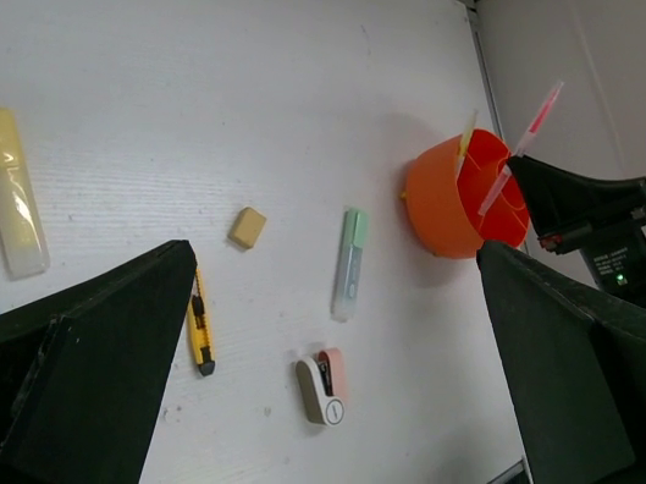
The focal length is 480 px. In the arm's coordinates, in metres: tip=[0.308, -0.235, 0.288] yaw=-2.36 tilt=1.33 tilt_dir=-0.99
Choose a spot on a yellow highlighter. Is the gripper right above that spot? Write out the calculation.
Yellow highlighter: pixel (0, 148)
Spot straight below the gripper: (106, 326)
Gap right in the image ~ -0.091 m
Gap up in the image ~ 0.110 m
Image right, in the arm's axes = (cos(yaw), sin(yaw)) = (cos(-2.36), sin(-2.36)) = (-0.710, -0.704)
Image up, in the arm's axes = (-sin(yaw), cos(yaw)) = (0.704, -0.710)
Move = gap right * image right + gap up * image up = -0.091 * (-0.710, -0.704) + 0.110 * (0.704, -0.710) = (0.142, -0.014) m
Target = tip + move = (0.308, -0.235) + (0.142, -0.014) = (0.450, -0.249) m
Length of the move = sqrt(0.142**2 + (-0.014)**2) = 0.143 m
Lined up (within 0.02 m)? 0.143 >= 0.02, so no
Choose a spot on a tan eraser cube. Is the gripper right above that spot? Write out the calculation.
Tan eraser cube: pixel (249, 221)
Spot straight below the gripper: (106, 326)
Gap right in the image ~ 0.101 m
Gap up in the image ~ 0.098 m
Image right, in the arm's axes = (cos(yaw), sin(yaw)) = (cos(-2.36), sin(-2.36)) = (-0.710, -0.704)
Image up, in the arm's axes = (-sin(yaw), cos(yaw)) = (0.704, -0.710)
Move = gap right * image right + gap up * image up = 0.101 * (-0.710, -0.704) + 0.098 * (0.704, -0.710) = (-0.003, -0.141) m
Target = tip + move = (0.308, -0.235) + (-0.003, -0.141) = (0.305, -0.376) m
Length of the move = sqrt((-0.003)**2 + (-0.141)**2) = 0.141 m
Lined up (within 0.02 m)? 0.141 >= 0.02, so no
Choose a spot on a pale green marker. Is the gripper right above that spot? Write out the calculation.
Pale green marker: pixel (355, 220)
Spot straight below the gripper: (106, 326)
Gap right in the image ~ 0.227 m
Gap up in the image ~ 0.125 m
Image right, in the arm's axes = (cos(yaw), sin(yaw)) = (cos(-2.36), sin(-2.36)) = (-0.710, -0.704)
Image up, in the arm's axes = (-sin(yaw), cos(yaw)) = (0.704, -0.710)
Move = gap right * image right + gap up * image up = 0.227 * (-0.710, -0.704) + 0.125 * (0.704, -0.710) = (-0.073, -0.249) m
Target = tip + move = (0.308, -0.235) + (-0.073, -0.249) = (0.235, -0.484) m
Length of the move = sqrt((-0.073)**2 + (-0.249)**2) = 0.259 m
Lined up (within 0.02 m)? 0.259 >= 0.02, so no
